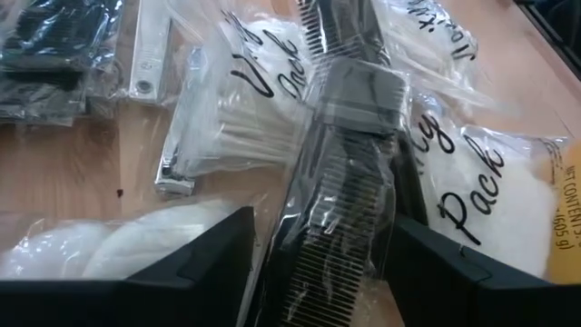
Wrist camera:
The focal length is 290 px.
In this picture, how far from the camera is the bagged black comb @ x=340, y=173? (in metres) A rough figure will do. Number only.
0.09

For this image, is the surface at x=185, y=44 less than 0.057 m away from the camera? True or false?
False.

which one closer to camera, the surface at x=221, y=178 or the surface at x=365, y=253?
surface at x=365, y=253

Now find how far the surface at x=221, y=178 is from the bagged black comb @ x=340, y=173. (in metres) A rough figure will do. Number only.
0.05

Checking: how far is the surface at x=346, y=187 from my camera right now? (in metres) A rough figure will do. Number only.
0.09

